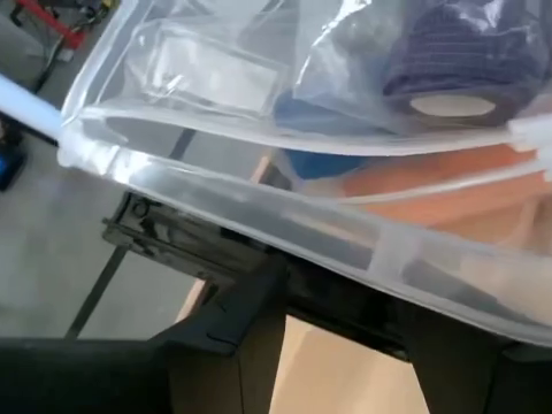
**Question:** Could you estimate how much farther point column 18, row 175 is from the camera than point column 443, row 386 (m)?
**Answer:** approximately 2.22 metres

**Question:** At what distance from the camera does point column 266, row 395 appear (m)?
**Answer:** approximately 0.08 metres

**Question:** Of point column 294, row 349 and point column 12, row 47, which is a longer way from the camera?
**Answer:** point column 12, row 47

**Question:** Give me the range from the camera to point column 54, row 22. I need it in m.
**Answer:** approximately 2.63 metres

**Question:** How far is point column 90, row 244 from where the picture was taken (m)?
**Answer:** approximately 1.67 metres

